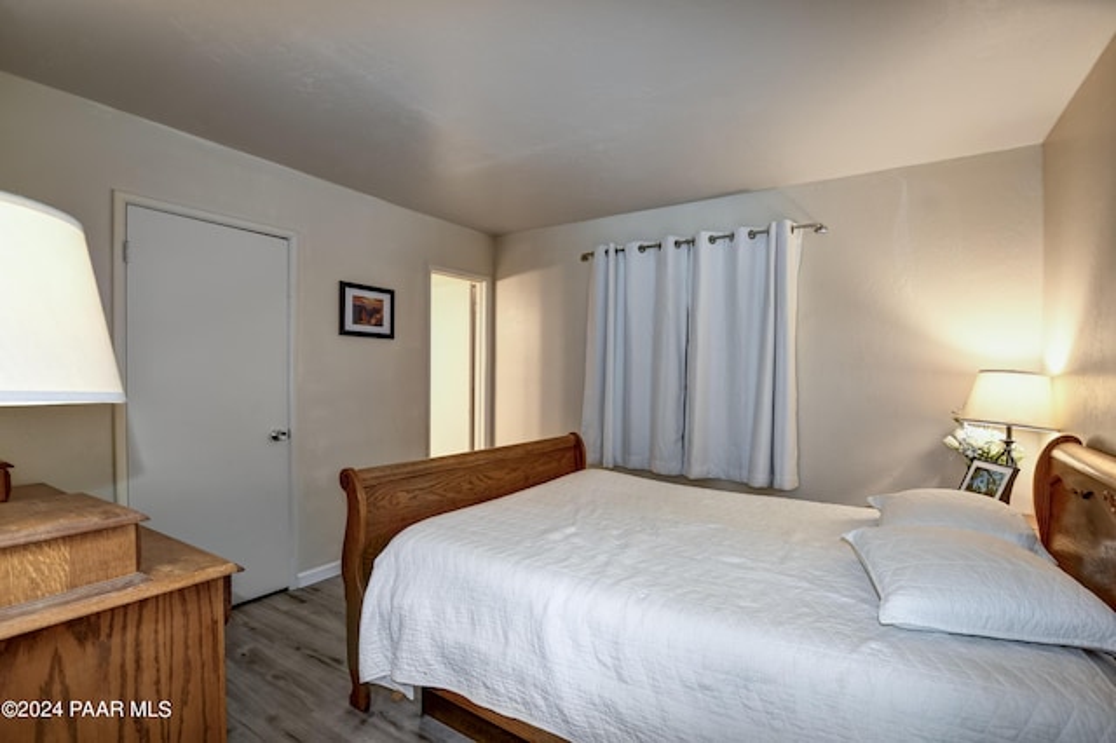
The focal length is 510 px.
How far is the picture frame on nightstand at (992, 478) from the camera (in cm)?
221.3
